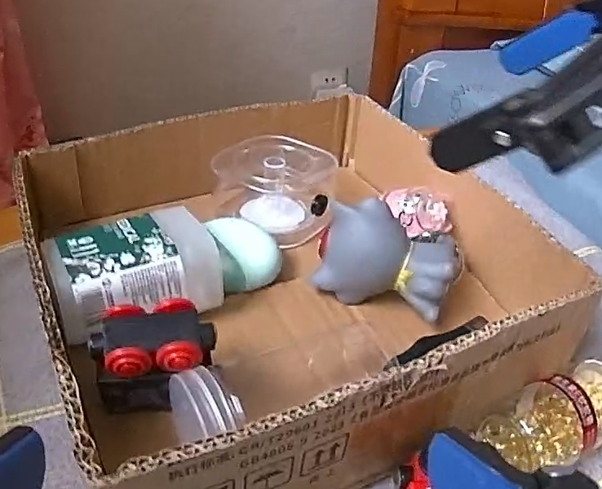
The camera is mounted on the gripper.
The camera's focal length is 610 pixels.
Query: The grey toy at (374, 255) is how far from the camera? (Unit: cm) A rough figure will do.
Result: 31
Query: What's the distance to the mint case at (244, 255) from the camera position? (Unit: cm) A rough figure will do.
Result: 33
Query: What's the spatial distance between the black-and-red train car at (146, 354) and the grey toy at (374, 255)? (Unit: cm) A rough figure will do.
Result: 13
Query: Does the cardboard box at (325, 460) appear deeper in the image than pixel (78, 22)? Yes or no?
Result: no
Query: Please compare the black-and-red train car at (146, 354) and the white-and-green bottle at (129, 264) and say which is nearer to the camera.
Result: black-and-red train car
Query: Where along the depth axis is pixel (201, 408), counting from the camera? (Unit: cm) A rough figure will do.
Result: 21
